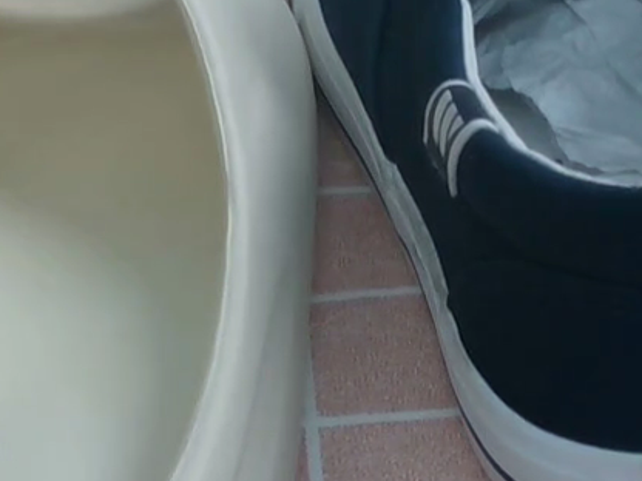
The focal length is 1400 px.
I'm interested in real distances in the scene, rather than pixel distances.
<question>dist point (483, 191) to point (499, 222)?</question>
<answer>0.3 inches</answer>
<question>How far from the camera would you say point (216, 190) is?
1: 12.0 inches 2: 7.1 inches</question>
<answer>1: 12.0 inches</answer>
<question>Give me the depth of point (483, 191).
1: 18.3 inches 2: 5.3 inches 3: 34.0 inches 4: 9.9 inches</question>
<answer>4: 9.9 inches</answer>
